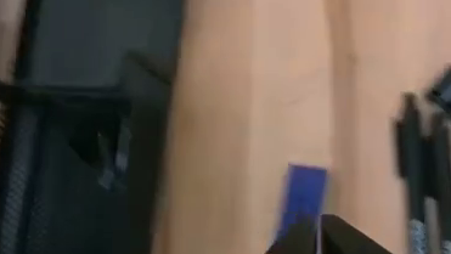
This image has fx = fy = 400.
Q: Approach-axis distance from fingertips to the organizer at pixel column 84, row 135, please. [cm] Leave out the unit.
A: 11.3
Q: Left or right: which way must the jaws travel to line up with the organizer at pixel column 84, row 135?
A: left
